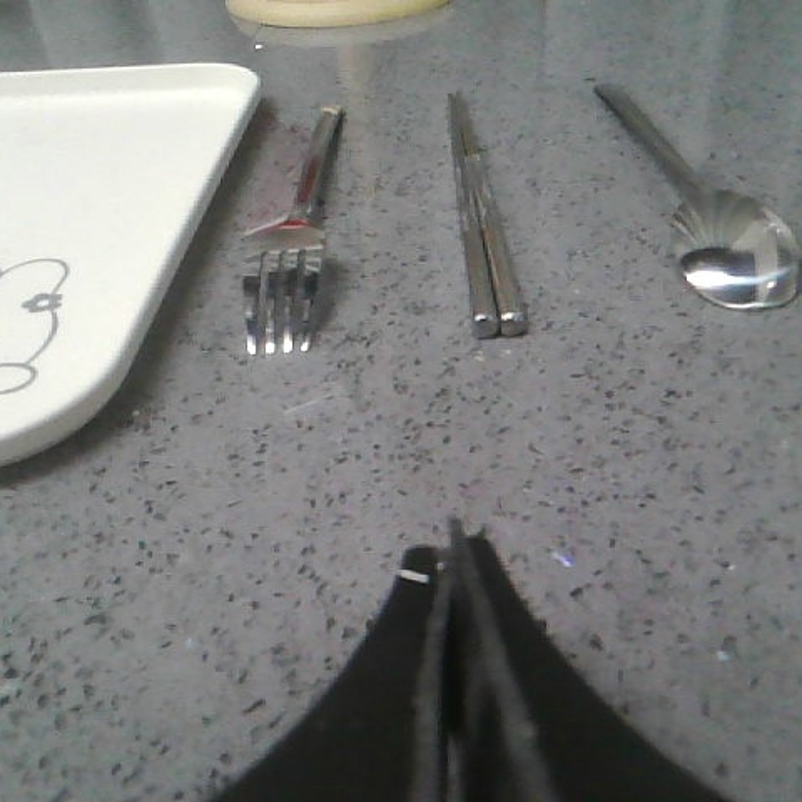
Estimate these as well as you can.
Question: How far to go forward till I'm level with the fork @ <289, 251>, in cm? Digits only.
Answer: 14.1

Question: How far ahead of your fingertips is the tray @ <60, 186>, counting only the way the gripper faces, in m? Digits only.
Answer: 0.223

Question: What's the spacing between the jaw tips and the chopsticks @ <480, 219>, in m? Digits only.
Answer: 0.180

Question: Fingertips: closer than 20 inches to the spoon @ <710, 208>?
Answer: yes

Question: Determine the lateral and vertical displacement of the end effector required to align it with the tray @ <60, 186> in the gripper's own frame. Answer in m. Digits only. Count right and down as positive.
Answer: -0.148, -0.030

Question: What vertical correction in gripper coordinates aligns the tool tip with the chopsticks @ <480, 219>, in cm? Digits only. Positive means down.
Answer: -2.5

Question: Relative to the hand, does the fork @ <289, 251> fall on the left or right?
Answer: left

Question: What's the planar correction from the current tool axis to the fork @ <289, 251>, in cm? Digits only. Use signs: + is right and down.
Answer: -4.7, -2.2

